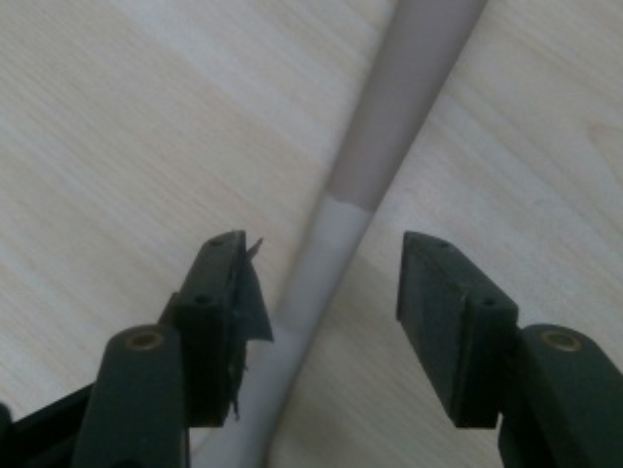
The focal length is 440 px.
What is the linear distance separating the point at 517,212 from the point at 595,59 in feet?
0.19

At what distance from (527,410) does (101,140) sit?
0.441 feet

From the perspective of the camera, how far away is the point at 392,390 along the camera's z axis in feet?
0.45

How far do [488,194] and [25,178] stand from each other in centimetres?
14.9

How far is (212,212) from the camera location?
0.451 feet

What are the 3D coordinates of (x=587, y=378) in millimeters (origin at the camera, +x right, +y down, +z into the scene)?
(38, 20, 63)

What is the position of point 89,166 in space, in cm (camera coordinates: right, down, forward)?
(-7.1, -2.2, 13.6)

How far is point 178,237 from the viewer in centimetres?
13.6

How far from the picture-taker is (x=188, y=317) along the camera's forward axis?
0.07 m

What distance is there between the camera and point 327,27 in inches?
5.64

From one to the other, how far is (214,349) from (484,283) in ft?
0.16

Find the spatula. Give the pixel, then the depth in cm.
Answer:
(361, 194), 13.6 cm

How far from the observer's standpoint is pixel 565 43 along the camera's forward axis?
0.481 feet

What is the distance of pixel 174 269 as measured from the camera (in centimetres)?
13.6

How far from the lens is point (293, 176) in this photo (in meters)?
0.14
